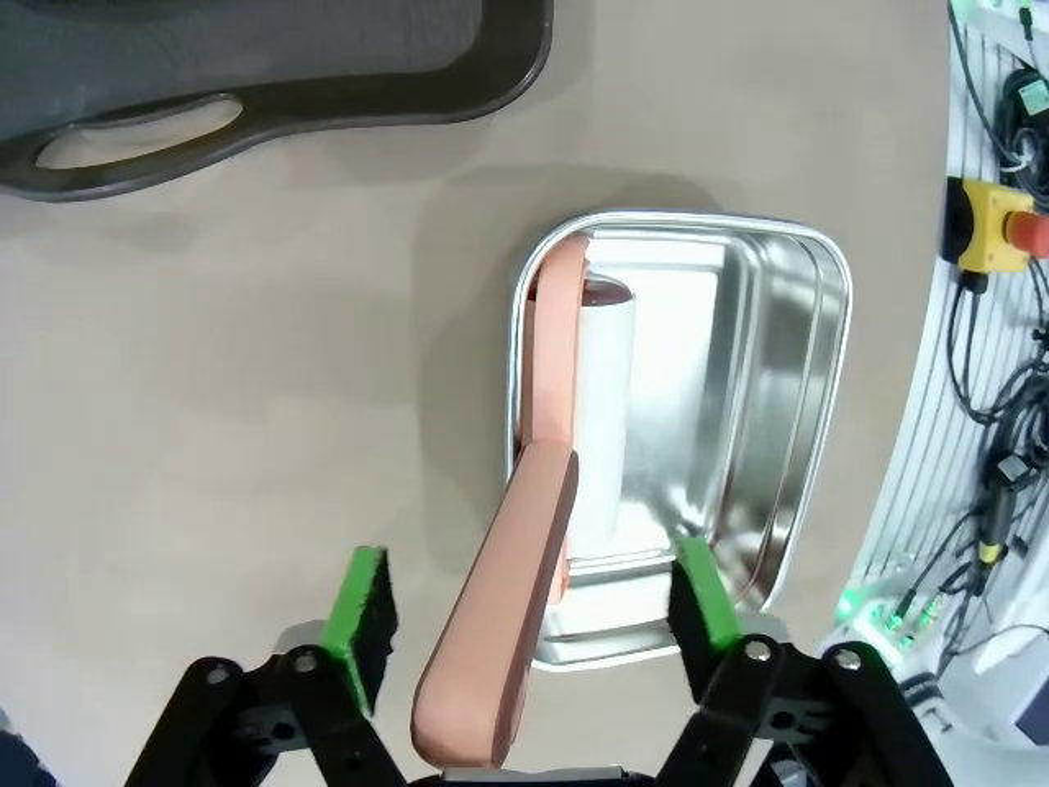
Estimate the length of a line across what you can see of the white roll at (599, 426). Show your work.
Physical size: about 10.6 cm
Opposite edges: (590, 556), (610, 280)
Apparent size = sqrt((610 - 590)^2 + (556 - 280)^2) = 277 px
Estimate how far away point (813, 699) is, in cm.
8.9
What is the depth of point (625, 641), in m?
0.246
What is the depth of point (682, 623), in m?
0.123
